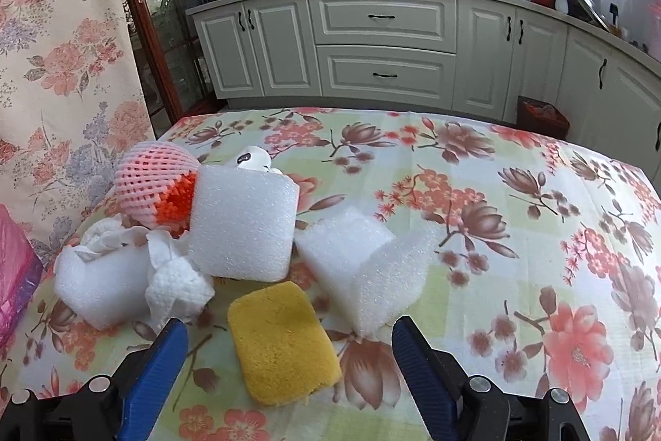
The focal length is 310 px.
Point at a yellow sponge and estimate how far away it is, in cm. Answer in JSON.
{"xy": [281, 343], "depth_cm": 15.4}
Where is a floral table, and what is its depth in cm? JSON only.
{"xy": [511, 264], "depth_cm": 18.8}
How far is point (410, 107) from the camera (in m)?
1.42
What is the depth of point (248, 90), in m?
1.75
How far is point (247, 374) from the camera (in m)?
0.15
